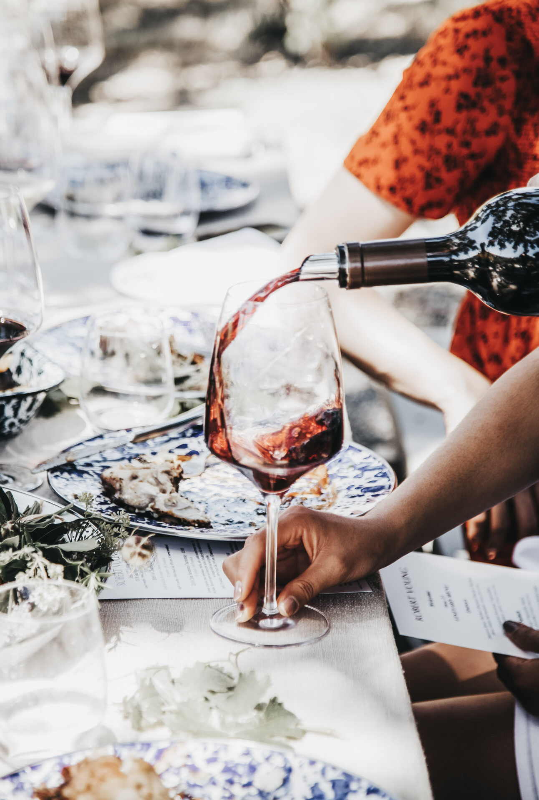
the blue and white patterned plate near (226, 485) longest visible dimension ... 256 mm
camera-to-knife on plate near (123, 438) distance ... 1024 mm
